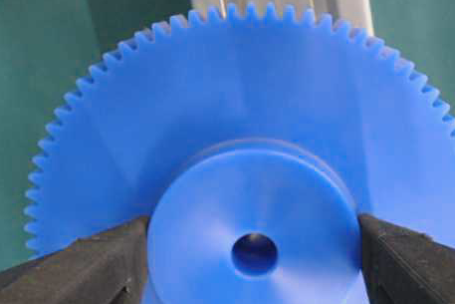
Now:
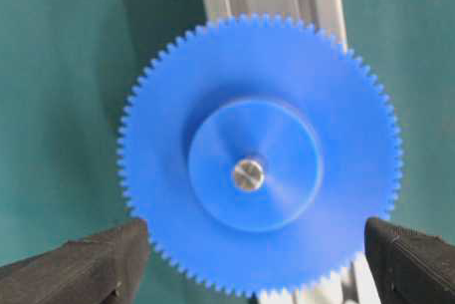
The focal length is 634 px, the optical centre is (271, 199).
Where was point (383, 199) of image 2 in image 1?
hidden
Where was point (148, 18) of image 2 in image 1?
[118, 6]
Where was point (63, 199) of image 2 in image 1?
[20, 230]
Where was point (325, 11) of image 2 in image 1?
out of view
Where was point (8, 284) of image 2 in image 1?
on the gripper
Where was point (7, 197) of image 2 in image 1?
out of view
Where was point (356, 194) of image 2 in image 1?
hidden
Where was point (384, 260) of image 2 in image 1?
on the gripper
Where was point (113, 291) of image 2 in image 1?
on the gripper
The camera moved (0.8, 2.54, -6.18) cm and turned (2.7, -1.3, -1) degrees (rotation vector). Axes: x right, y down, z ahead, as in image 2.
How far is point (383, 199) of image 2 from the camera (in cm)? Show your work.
Same point in image 1: hidden, so can't triangulate
Depth ≈ 27.5 cm
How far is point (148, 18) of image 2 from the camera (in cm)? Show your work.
Same point in image 1: (118, 6)
Lens distortion: small
Without the rotation = (118, 6) rotated by (-2.7, 1.3, 1) degrees = (138, 37)
Disparity in y = 37 - 18 = 19 px
Pixels from centre = 37 - 199 = -162 px
Depth = (focal length · move down - pixels from centre · move ahead) / disparity = (634 · 2.54 - (-162) · (-6.18)) / 19 = (1610.36 - 1001.16) / 19 = 609.2 / 19 = 32.1 cm
